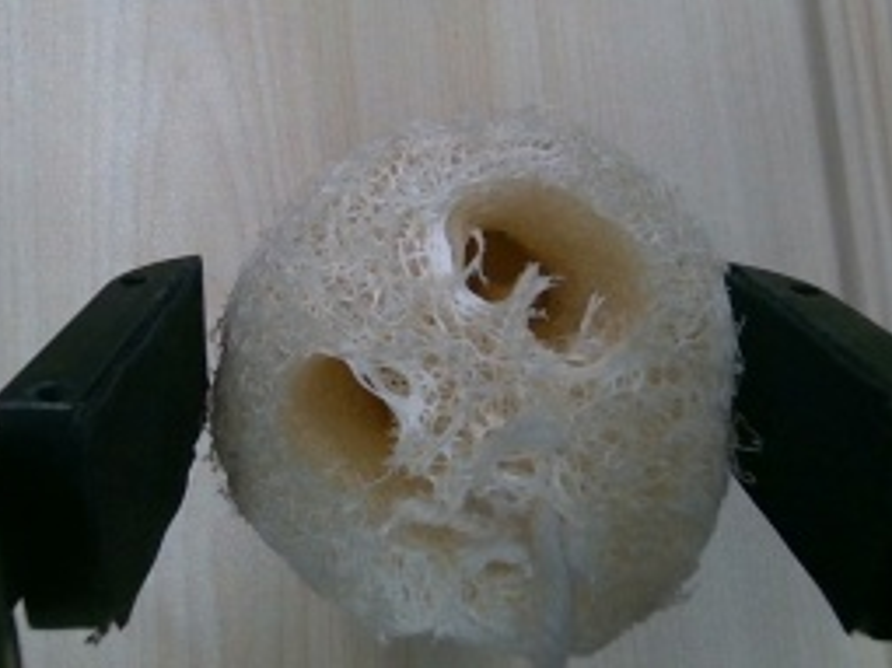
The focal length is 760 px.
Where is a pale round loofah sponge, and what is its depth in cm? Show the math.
Location: (470, 396)
Edge pixels: (225, 341), (730, 416)
Span in the image = sqrt((730 - 225)^2 + (416 - 341)^2) = 511 px
Real span ≈ 5.7 cm
Distance = focal length * real span / span in the image = 760 * 5.7 / 511 = 8.5 cm
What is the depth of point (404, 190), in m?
0.08
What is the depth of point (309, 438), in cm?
8.1
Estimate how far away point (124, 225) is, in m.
0.17
